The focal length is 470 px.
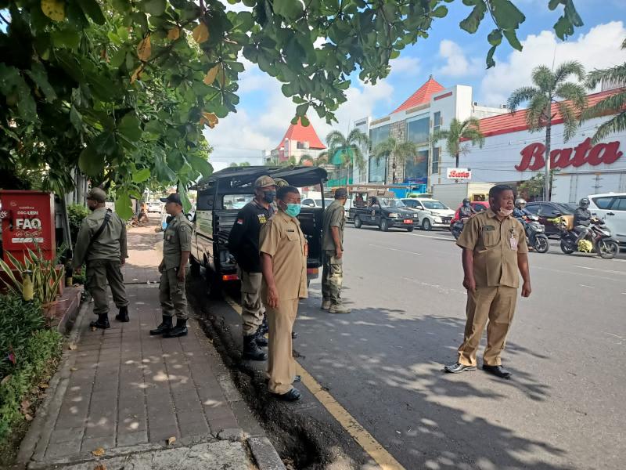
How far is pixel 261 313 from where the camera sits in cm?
495

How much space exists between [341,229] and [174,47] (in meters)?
4.34

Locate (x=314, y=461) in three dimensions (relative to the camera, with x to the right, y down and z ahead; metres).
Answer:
(0.01, 1.47, 3.03)

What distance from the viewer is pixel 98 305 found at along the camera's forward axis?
18.3 ft

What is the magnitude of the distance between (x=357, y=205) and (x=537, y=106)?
11043mm

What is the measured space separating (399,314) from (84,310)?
14.4ft

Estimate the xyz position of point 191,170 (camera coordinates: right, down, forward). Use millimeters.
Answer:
(-659, -349, 2537)

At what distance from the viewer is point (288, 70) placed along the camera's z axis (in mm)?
2816

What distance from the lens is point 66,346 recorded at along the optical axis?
193 inches

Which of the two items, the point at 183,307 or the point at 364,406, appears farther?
the point at 183,307

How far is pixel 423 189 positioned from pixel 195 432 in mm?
42356

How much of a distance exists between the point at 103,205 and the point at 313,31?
3.69 metres

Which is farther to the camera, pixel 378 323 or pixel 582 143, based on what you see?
pixel 582 143

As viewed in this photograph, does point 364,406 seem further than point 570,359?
No

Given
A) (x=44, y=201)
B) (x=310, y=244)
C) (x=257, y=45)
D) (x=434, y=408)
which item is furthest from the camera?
(x=310, y=244)

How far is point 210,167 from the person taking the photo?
2.48 m

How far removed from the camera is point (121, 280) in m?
5.90

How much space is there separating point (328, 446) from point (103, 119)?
2.46m

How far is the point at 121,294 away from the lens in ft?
19.3

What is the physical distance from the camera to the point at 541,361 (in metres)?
4.74

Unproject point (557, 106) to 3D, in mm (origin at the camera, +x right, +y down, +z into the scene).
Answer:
(13460, -7085, 25797)

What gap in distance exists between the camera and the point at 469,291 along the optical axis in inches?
172

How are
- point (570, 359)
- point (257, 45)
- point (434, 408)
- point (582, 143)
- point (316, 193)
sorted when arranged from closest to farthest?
point (257, 45) < point (434, 408) < point (570, 359) < point (582, 143) < point (316, 193)
